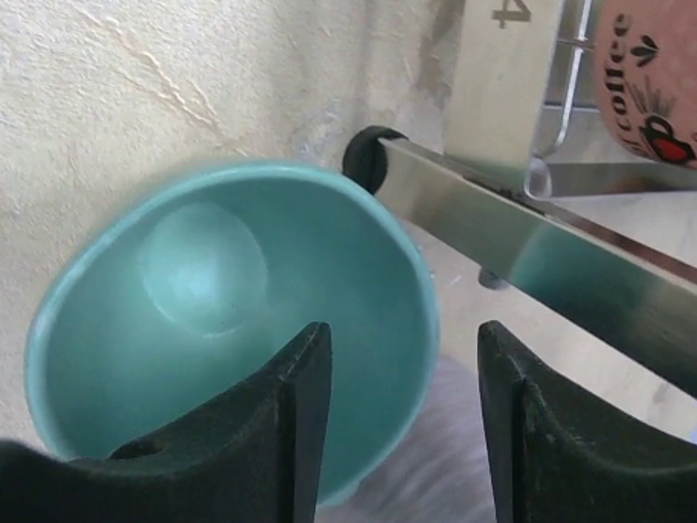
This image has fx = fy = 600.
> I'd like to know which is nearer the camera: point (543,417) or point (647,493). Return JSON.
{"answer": "point (647,493)"}
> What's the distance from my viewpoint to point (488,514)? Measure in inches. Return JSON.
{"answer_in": 6.5}
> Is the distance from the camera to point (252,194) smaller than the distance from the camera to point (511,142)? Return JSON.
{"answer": false}
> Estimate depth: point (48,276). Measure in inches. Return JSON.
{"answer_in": 6.5}
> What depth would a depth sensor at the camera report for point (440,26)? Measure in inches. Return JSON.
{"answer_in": 7.4}
